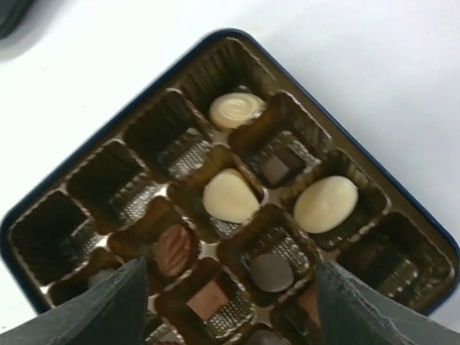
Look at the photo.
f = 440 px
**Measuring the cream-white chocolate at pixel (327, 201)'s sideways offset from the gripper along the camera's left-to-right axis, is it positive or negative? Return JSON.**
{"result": "positive"}

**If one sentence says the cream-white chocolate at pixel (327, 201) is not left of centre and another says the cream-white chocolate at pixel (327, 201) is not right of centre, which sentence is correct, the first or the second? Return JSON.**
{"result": "the first"}

